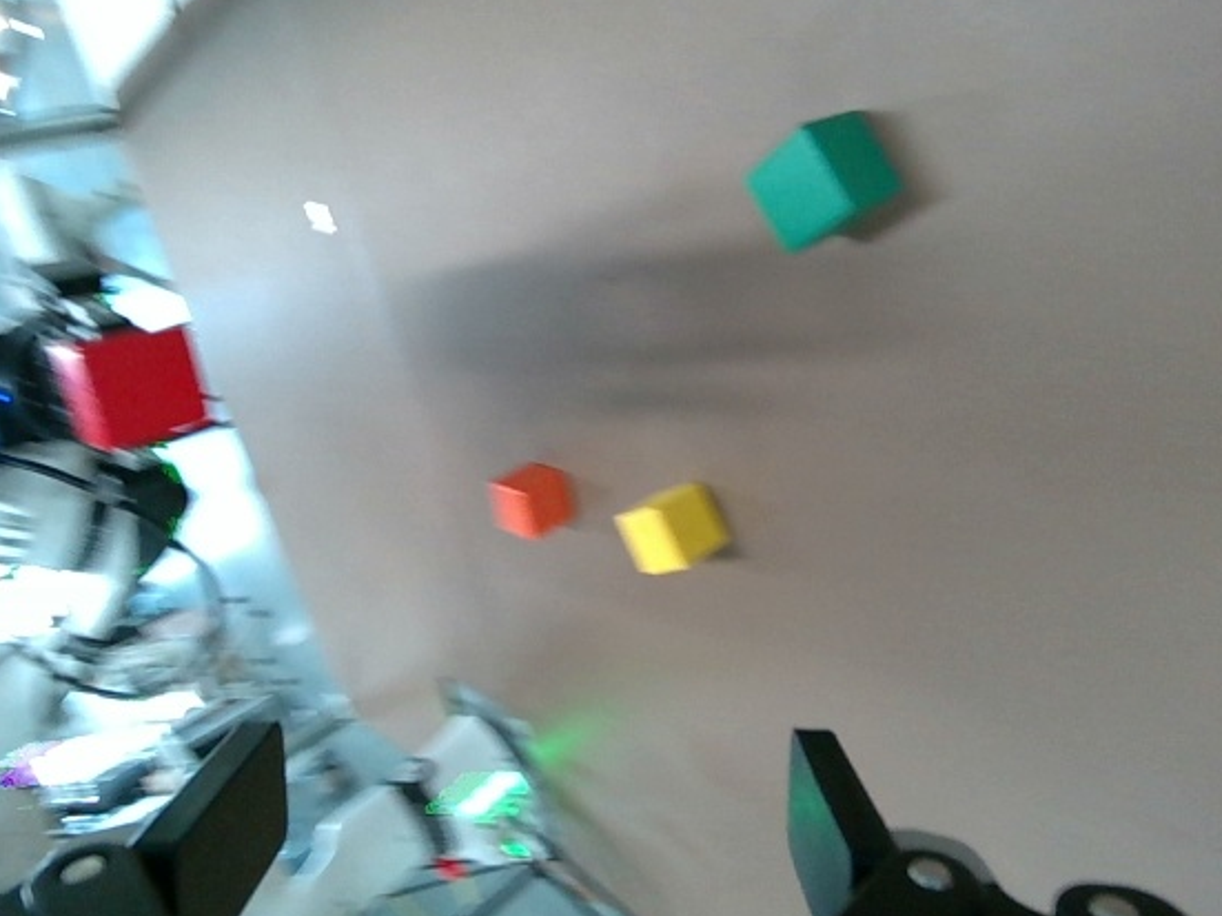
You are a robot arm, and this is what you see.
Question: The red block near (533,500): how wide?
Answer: 74 millimeters

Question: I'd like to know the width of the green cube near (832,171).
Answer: 67 millimeters

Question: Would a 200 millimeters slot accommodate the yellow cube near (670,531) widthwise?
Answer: Yes

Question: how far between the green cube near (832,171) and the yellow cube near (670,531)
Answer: 299 millimeters

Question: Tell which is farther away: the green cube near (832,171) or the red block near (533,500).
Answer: The red block

